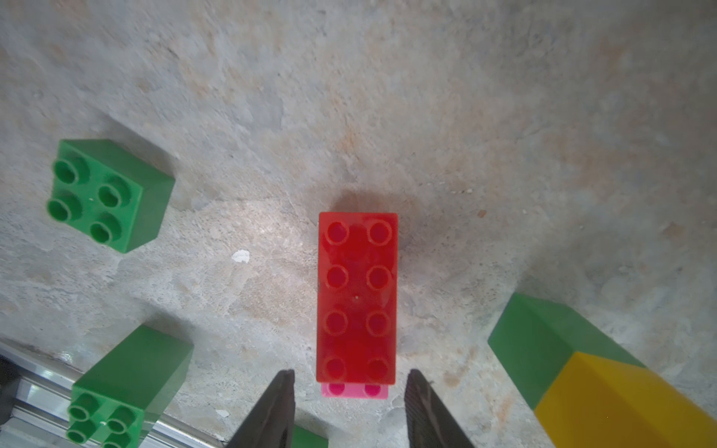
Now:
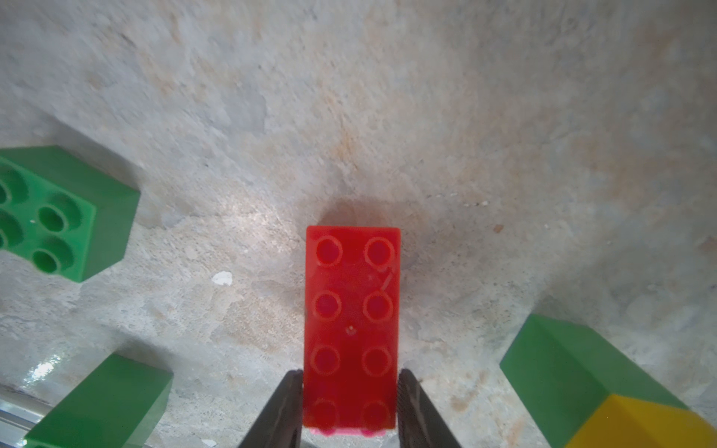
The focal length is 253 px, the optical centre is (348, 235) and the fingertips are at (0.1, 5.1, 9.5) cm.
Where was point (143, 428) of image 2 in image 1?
[163, 397]
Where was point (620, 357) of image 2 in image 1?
[598, 334]
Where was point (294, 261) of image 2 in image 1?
[304, 241]
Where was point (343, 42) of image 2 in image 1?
[348, 54]
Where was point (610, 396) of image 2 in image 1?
[575, 353]
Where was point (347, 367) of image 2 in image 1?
[353, 329]
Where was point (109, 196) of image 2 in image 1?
[151, 180]
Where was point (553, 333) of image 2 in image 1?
[536, 310]
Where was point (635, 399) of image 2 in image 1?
[598, 357]
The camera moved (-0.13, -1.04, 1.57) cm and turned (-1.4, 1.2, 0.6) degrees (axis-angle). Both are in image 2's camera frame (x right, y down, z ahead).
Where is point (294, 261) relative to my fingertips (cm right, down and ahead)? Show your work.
In image 1: (304, 241)
Lens distortion: small
Corrected for the turn = (304, 241) rotated by (1.4, -1.2, -0.6) degrees = (299, 235)
Shift in y = 235 − 261 = -26 px
Pixels from centre = 235 − 235 = 0 px
Depth = (focal length × move down − pixels from centre × move ahead) ÷ shift = (253 × (-1.04) − 0 × 1.57) ÷ (-26) = (-263.12 − 0) ÷ (-26) = -263.12 ÷ (-26) = 10.1 cm
Right of the camera = (x − centre x) × depth ÷ focal length = (294 − 348) × 10.1 ÷ 253 = -2.2 cm
Down from the camera = (y − centre y) × depth ÷ focal length = (261 − 235) × 10.1 ÷ 253 = 1.0 cm
From the fingertips = (right, down, depth) − fingertips = (-2.2, 1.0, 10.1) − (0.1, 5.1, 9.5) = (-2.3, -4.1, 0.6) cm
Between the fingers? no
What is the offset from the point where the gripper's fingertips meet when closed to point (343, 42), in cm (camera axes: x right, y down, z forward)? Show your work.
In image 1: (348, 54)
Lens distortion: small
Corrected for the turn = (348, 54) rotated by (1.4, -1.2, -0.6) degrees = (341, 44)
Shift in x = 341 − 343 = -2 px, too small to triangulate
Depth ≈ 8.2 cm
Right of the camera ≈ -0.2 cm
Down from the camera ≈ -5.9 cm
From the fingertips = (right, down, depth) − fingertips = (-0.2, -5.9, 8.2) − (0.1, 5.1, 9.5) = (-0.3, -11.0, -1.3) cm
Between the fingers? no
